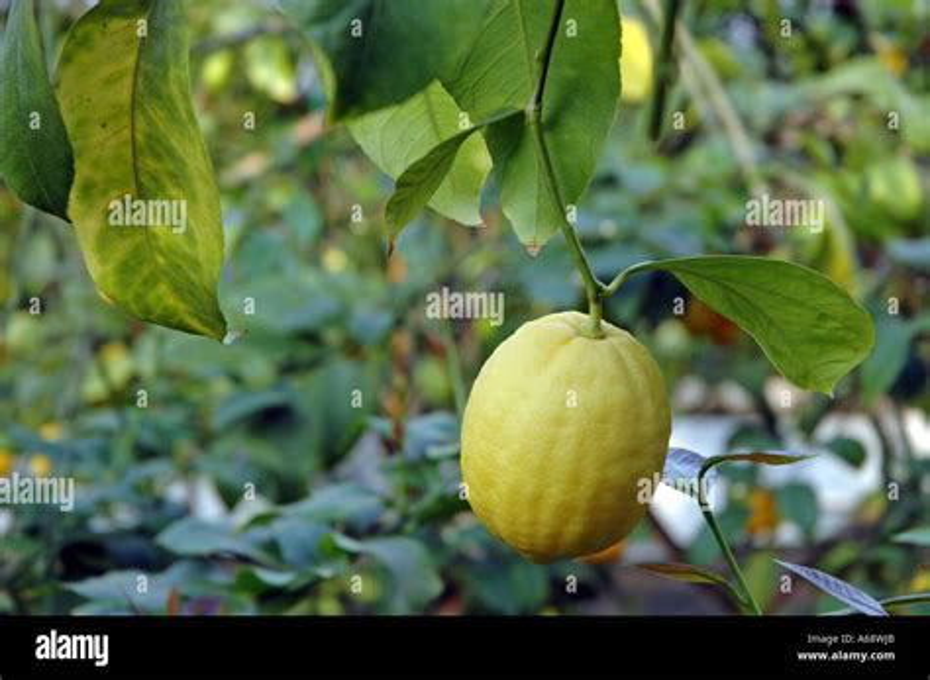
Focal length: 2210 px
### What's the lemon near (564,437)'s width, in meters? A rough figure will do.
0.07 meters

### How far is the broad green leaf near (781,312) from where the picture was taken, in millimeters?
About 781 millimeters.

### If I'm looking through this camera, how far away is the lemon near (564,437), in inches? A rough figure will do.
Somewhere near 30 inches.

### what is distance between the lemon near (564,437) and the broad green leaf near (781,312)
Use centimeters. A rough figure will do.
The distance is about 9 centimeters.

